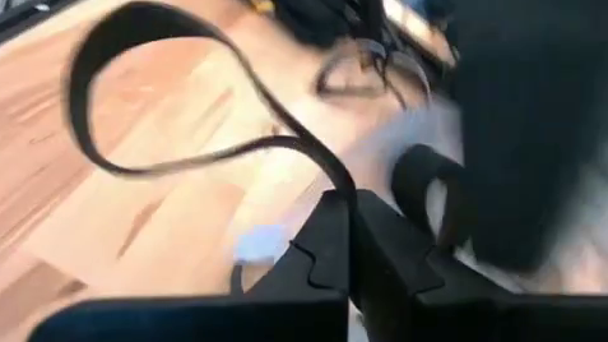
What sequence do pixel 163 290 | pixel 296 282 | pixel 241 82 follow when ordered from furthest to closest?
pixel 241 82 > pixel 163 290 > pixel 296 282

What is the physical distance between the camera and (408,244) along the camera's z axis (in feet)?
0.249

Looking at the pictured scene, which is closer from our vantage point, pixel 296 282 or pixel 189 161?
pixel 296 282

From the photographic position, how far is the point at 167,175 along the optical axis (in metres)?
0.277

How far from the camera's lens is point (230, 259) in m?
0.269

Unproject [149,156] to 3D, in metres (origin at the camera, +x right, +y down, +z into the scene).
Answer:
(-0.102, -0.010, 0.277)

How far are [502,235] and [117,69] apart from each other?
0.300 m

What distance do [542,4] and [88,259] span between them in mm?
236

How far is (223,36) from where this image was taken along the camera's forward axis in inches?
14.13

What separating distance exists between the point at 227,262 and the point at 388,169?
19.4cm

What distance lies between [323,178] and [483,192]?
28.1cm

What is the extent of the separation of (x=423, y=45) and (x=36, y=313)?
20.45 inches

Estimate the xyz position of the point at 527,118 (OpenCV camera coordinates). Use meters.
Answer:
(0.035, -0.008, 0.063)

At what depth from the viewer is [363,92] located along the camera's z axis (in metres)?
0.447

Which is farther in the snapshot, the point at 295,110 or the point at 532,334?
the point at 295,110

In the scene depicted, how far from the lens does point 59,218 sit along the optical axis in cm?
23.0

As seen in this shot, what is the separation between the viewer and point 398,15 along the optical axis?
585mm

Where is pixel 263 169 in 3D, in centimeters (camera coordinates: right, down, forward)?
(-3.1, -0.2, 32.2)

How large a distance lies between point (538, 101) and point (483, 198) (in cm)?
1.7

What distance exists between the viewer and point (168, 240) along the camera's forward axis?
255mm

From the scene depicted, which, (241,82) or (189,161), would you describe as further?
(241,82)

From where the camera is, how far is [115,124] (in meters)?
0.276

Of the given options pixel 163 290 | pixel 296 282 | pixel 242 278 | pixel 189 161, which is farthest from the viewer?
pixel 189 161
